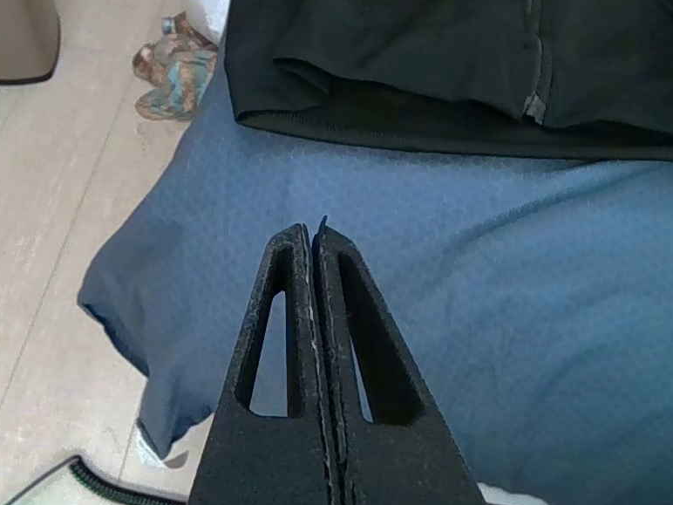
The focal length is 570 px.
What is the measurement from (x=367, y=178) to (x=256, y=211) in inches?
2.87

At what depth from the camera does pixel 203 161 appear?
36.2cm

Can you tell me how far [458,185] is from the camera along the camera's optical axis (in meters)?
0.374

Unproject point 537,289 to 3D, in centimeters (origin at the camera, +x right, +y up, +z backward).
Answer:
(12.1, -2.3, -37.4)

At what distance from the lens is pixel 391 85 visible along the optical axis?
36.0 centimetres

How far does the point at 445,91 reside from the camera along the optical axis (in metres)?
0.375

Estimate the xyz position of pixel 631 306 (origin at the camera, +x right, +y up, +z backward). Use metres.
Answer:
(0.179, -0.034, -0.381)

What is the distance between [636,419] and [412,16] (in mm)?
296

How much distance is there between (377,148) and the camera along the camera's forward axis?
1.184 ft

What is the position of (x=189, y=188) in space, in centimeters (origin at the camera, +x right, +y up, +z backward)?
(-9.6, 4.1, -35.8)

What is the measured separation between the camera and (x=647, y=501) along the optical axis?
1.349ft

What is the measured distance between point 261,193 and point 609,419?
10.43 inches

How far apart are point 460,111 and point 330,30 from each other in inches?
3.84

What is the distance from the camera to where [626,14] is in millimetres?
419

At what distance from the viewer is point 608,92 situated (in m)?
0.400

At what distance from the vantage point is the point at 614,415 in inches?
15.27

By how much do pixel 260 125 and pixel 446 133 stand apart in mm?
118

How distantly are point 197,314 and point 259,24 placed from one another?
19.1 centimetres
